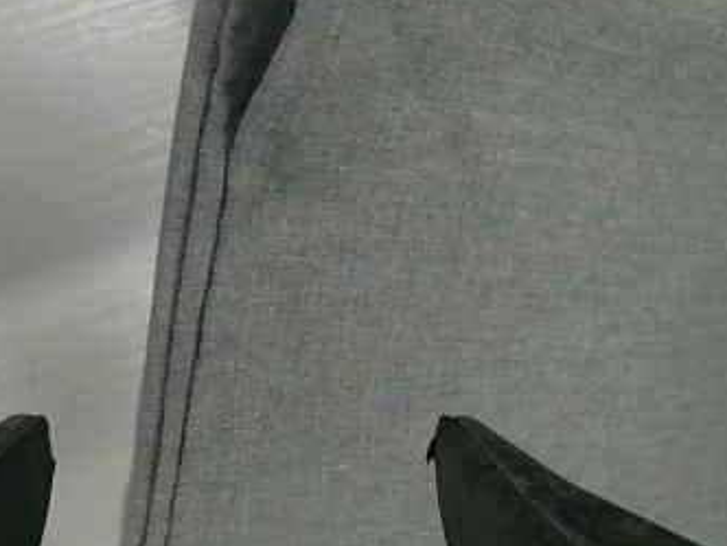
From the camera's point of view, is the point at (108, 387) more than 40 centimeters away? No
Where along the depth axis is the point at (325, 38), counting from the camera in cm? Roughly is fine. 21 centimeters
Can you tell me whether the point at (25, 229) or the point at (454, 408) is closer to the camera? The point at (25, 229)
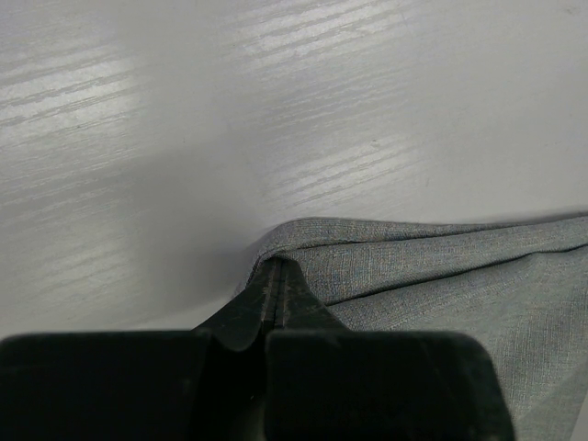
From the camera's point of view, is the point at (375, 268) more than 20 centimeters away? No
Where along the depth axis is the point at (153, 227), counting from the camera in cm? Roughly is fine. 13 centimeters
Can you tell me whether the point at (209, 344) or the point at (470, 69) is closer to the camera? The point at (209, 344)
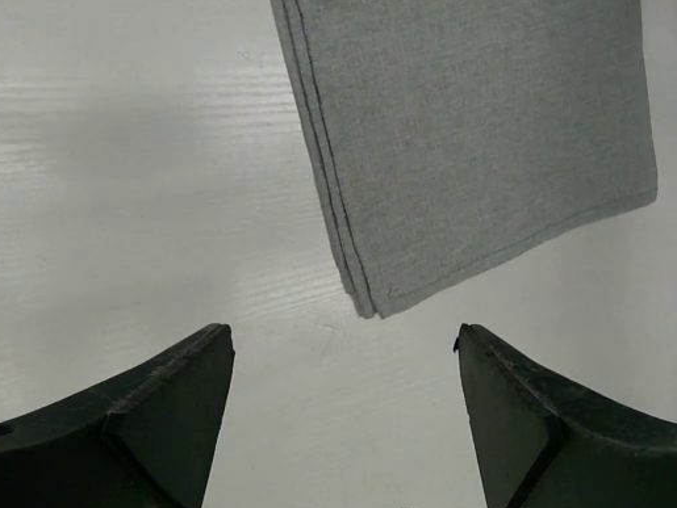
From the camera's point of view, is the point at (128, 239) more than 60 centimeters away? No
Where along the depth axis is the point at (57, 331), counting from the camera in cm? Roughly is fine. 24 centimeters
Can you tell me whether the point at (384, 184) or the point at (205, 448) is closer to the camera? The point at (205, 448)
